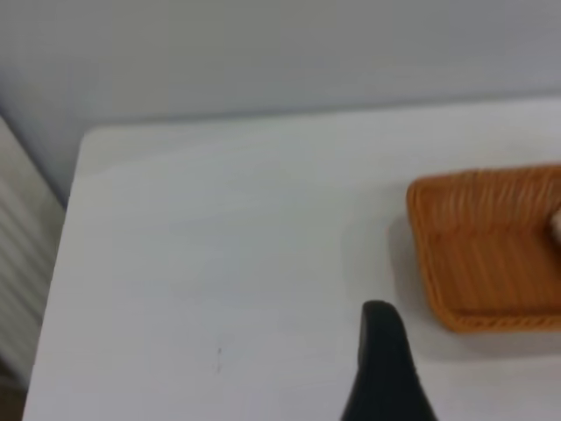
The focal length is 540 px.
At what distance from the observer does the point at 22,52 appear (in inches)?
29.37

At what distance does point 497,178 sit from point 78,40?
22.83 inches

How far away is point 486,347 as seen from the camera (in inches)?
24.50

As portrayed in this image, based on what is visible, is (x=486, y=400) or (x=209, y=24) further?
(x=209, y=24)

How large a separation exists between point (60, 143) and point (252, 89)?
332 millimetres

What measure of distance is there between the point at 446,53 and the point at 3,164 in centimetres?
67.7

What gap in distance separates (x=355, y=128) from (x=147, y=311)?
40.8 cm

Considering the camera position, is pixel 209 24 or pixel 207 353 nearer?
pixel 207 353

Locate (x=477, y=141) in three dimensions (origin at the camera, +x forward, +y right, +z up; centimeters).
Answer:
(80.2, 28.3, 11.2)

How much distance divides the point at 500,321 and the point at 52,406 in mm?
488

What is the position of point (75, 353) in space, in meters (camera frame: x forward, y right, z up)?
(0.628, -0.244, -0.158)

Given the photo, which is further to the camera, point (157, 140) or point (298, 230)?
point (157, 140)

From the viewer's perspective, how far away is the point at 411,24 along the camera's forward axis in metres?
0.75

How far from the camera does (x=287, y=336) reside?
634 millimetres

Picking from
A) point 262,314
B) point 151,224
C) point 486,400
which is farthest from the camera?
point 151,224

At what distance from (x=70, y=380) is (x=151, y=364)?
0.294ft

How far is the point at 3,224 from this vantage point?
825 mm

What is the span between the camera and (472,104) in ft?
2.77

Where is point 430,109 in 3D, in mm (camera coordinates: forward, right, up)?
(842, 225, 168)

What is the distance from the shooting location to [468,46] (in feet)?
2.59

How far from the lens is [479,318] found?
554mm

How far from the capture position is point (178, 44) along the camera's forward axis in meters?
0.75

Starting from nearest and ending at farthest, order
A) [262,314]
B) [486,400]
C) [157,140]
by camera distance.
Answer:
1. [486,400]
2. [262,314]
3. [157,140]
